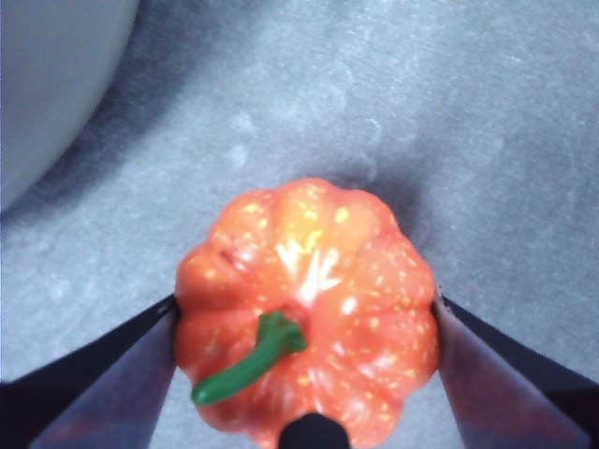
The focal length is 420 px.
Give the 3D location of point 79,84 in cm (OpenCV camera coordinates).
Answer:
(-7.4, -4.5, 13.8)

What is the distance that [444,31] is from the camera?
178 mm

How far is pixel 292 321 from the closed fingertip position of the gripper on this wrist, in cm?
2.8

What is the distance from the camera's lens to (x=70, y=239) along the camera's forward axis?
17.2 centimetres

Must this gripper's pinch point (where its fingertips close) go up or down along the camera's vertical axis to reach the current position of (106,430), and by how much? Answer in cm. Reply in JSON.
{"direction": "down", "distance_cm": 2.1}

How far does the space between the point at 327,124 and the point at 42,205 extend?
12.2 centimetres

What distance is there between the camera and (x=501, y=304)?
0.531 ft

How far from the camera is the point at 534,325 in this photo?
0.160m

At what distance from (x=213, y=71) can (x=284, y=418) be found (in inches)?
5.52

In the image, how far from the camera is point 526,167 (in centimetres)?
16.9

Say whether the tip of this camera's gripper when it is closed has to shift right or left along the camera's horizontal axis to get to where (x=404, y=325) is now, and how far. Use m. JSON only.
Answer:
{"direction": "right", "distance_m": 0.026}

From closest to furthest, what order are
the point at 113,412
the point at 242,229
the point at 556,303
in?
1. the point at 113,412
2. the point at 242,229
3. the point at 556,303

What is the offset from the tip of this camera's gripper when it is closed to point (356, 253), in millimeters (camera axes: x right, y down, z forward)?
(13, -18, -20)

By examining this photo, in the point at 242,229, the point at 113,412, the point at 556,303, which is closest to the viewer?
the point at 113,412

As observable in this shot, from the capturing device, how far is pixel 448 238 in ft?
0.545

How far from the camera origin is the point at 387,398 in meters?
0.109

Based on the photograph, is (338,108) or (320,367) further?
(338,108)

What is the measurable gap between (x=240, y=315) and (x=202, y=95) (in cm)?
10.6

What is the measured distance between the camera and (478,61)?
0.175 metres

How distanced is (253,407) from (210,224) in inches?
3.28

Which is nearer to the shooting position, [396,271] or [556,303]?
[396,271]

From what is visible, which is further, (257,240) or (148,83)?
(148,83)

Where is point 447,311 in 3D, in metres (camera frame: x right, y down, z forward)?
(0.040, 0.025, 0.120)

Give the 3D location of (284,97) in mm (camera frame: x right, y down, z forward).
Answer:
(-9, -53, 177)

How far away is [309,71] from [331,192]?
3.07 inches

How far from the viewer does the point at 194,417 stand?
0.162 metres

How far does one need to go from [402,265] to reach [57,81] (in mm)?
116
